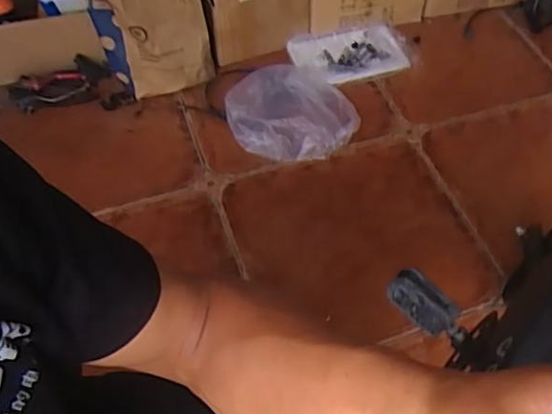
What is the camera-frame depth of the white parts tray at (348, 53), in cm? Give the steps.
Edge pixels: (292, 62), (405, 44)
Physical span across the line of sight: about 30.4 cm
Span in pixels = sqrt((405 - 292)^2 + (62 - 44)^2) = 114 px
Focal length: about 580 px
Depth = focal length * physical span / span in pixels = 580 * 30.4 / 114 = 154.7 cm
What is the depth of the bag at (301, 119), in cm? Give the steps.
Edge pixels: (225, 113), (358, 114)
Physical span across the line of sight: about 31.2 cm
Span in pixels = sqrt((358 - 225)^2 + (114 - 113)^2) = 133 px
Depth = focal length * physical span / span in pixels = 580 * 31.2 / 133 = 136.1 cm
